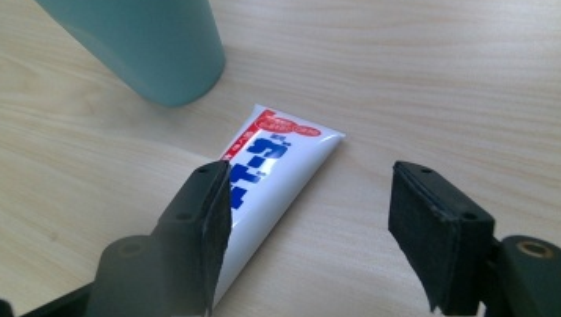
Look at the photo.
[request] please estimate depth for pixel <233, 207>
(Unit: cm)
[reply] 16.7 centimetres
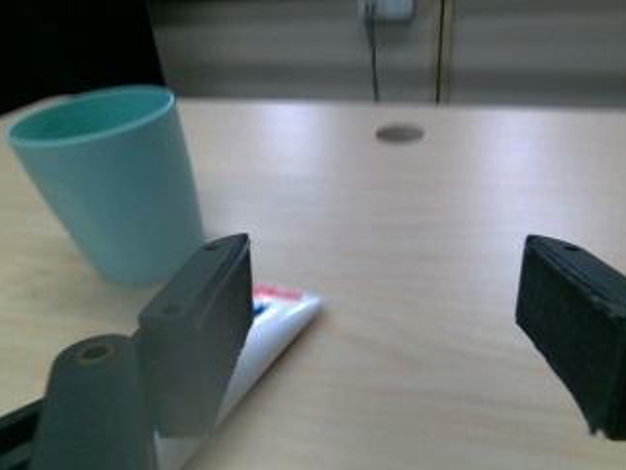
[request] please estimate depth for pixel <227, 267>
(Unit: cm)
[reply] 8.8 centimetres
